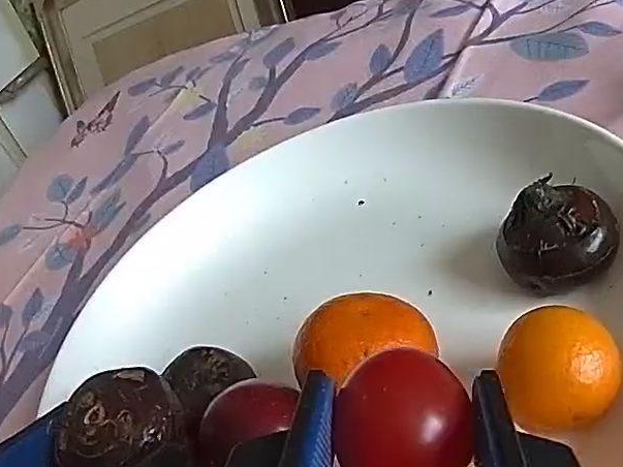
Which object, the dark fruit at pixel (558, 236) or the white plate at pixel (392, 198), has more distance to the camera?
The white plate.
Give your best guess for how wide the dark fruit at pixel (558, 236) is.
0.039 metres.
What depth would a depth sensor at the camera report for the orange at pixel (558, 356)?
0.166 metres.
